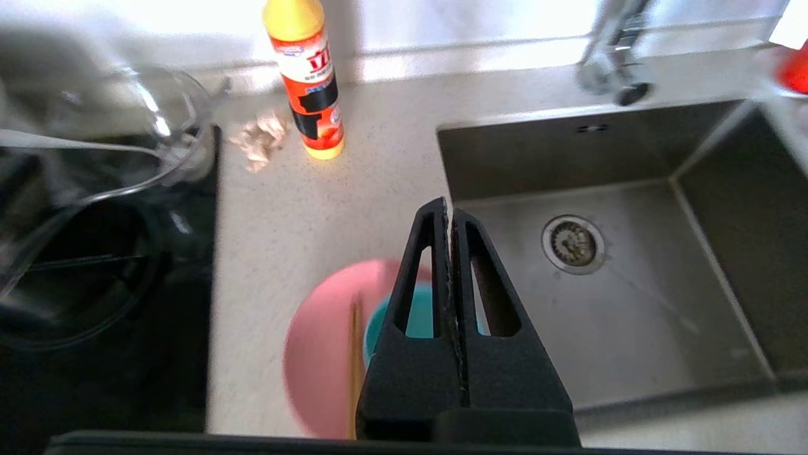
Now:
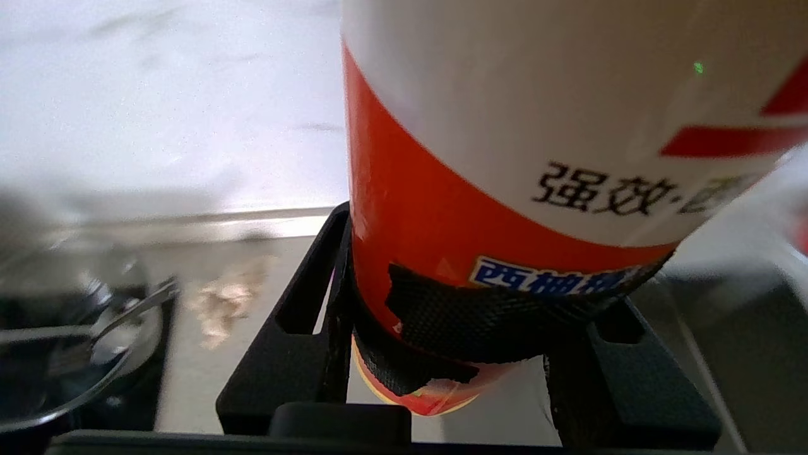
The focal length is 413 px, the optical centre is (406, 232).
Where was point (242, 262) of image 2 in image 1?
[273, 106]
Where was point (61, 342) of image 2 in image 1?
[133, 159]
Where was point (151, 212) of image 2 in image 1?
[191, 60]
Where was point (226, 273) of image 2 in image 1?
[262, 113]
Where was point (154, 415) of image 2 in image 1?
[215, 219]
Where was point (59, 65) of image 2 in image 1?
out of view
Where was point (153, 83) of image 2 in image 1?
out of view
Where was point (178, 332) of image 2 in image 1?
[225, 161]
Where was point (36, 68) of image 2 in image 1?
out of view
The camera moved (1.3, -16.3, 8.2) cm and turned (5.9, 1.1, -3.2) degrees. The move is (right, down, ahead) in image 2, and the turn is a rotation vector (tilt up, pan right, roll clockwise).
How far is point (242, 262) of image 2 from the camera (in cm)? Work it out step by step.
Match in image 1: (273, 106)
Lens distortion: small
Corrected for the turn = (273, 106) rotated by (-5.9, -1.1, 3.2) degrees = (274, 143)
Shift in y = 143 - 262 = -119 px
Pixels from centre = 143 - 232 = -89 px
Depth = (focal length * move down - pixels from centre * move ahead) / shift = (413 * (-16.3) - (-89) * 8.2) / (-119) = (-6731.9 - (-729.8)) / (-119) = -6002.1 / (-119) = 50.4 cm
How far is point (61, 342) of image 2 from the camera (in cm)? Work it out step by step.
Match in image 1: (133, 159)
Lens distortion: small
Corrected for the turn = (133, 159) rotated by (-5.9, -1.1, 3.2) degrees = (129, 186)
Shift in y = 186 - 342 = -156 px
Pixels from centre = 186 - 232 = -46 px
Depth = (focal length * move down - pixels from centre * move ahead) / shift = (413 * (-16.3) - (-46) * 8.2) / (-156) = (-6731.9 - (-377.2)) / (-156) = -6354.7 / (-156) = 40.7 cm
